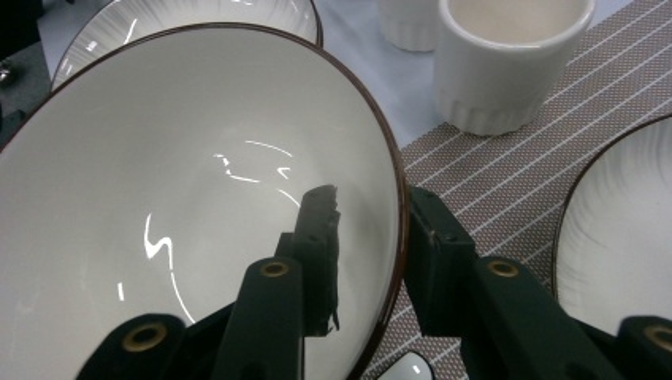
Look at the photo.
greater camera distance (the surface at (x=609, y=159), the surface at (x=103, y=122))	The surface at (x=609, y=159).
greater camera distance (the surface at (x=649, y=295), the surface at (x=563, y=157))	The surface at (x=563, y=157).
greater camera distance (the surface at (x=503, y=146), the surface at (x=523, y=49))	The surface at (x=503, y=146).
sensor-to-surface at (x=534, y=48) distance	13.7 centimeters.
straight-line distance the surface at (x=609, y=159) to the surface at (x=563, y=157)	3.4 centimeters.
